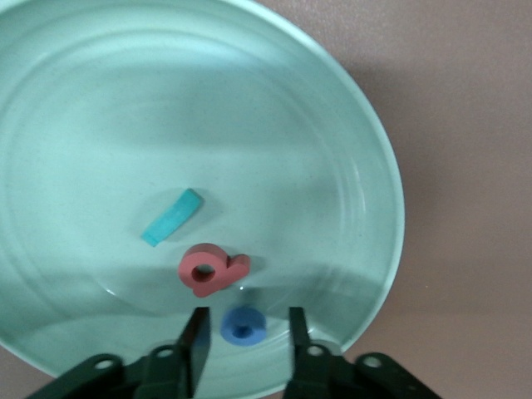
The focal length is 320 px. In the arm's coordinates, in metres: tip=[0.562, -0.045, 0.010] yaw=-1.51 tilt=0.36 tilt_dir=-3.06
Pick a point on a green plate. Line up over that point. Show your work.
Green plate: at (137, 101)
Going straight down, the gripper lands at: (248, 320)
Error right in the image ≈ -0.040 m
Error up in the image ≈ 0.109 m
Image right, in the arm's axes = (cos(yaw), sin(yaw)) = (cos(-1.51), sin(-1.51)) = (0.061, -0.998)
Image up, in the arm's axes = (-sin(yaw), cos(yaw)) = (0.998, 0.061)
Move = error right × image right + error up × image up = -0.040 × (0.061, -0.998) + 0.109 × (0.998, 0.061) = (0.106, 0.047) m
Goal = tip + move = (0.562, -0.045) + (0.106, 0.047) = (0.668, 0.002) m
Length of the move = √(0.106² + 0.047²) = 0.116 m
Lined up before moving (within 0.02 m)? 0.116 ≥ 0.02, so no
